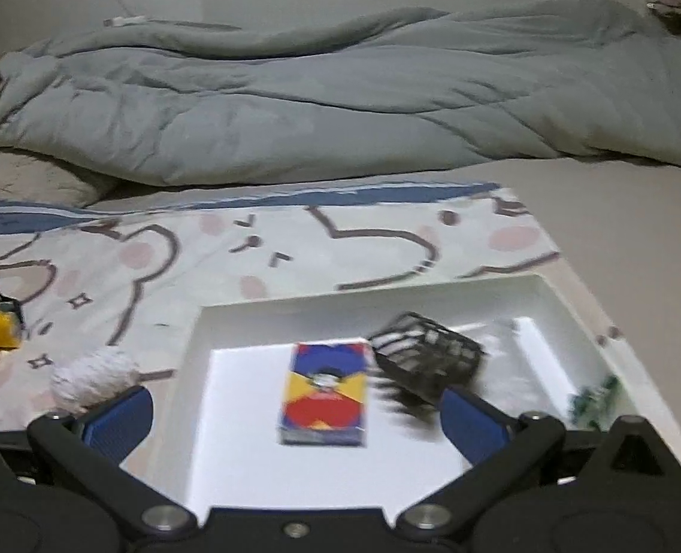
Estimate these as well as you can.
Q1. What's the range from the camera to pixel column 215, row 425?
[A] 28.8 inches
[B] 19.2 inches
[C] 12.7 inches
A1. [C]

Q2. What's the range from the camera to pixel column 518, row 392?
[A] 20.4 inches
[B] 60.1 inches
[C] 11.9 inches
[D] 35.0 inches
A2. [C]

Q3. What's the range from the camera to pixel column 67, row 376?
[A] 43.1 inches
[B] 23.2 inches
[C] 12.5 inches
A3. [C]

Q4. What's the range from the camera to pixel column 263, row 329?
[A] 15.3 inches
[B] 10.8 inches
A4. [A]

